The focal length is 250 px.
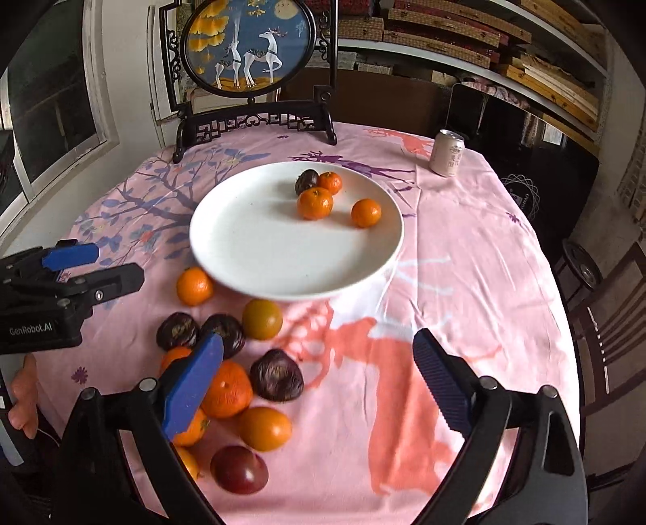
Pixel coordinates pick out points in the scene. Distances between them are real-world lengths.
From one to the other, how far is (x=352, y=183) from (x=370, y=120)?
3.048ft

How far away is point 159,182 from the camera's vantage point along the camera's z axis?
0.421 m

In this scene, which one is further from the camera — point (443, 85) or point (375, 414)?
point (443, 85)

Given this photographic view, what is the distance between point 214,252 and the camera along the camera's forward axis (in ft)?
0.863

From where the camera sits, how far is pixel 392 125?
1036 mm

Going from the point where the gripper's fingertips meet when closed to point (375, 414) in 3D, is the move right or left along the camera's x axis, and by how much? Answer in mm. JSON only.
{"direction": "right", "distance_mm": 44}

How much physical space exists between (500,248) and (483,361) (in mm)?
191

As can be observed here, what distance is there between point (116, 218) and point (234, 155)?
0.276 metres

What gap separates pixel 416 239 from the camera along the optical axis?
0.304 m

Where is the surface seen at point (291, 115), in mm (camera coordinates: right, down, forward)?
(-70, -368, 537)

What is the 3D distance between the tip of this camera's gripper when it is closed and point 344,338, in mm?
97

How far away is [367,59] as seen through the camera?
37.21 inches

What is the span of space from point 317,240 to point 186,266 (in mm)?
161

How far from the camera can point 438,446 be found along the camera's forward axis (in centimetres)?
14.3

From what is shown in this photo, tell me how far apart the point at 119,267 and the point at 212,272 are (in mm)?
111

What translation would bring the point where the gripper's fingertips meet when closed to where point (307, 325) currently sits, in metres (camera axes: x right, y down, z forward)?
(-0.013, 0.020, 0.096)

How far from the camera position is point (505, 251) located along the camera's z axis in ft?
0.959

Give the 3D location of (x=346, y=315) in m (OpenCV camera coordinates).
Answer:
(0.026, 0.050, 0.234)

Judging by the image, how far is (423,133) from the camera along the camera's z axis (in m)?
1.009

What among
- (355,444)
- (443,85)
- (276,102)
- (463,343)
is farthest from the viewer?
(443,85)

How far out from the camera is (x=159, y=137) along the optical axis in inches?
45.73

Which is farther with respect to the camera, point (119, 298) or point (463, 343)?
point (119, 298)

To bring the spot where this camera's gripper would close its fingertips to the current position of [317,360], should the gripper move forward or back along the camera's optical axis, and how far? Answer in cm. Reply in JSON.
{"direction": "forward", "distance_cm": 7.4}

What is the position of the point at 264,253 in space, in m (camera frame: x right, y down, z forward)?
(-0.063, -0.012, 0.280)

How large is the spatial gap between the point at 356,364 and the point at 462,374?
13.6cm

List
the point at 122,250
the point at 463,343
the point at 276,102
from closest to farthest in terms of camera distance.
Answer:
the point at 463,343
the point at 122,250
the point at 276,102

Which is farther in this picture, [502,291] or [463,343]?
[502,291]
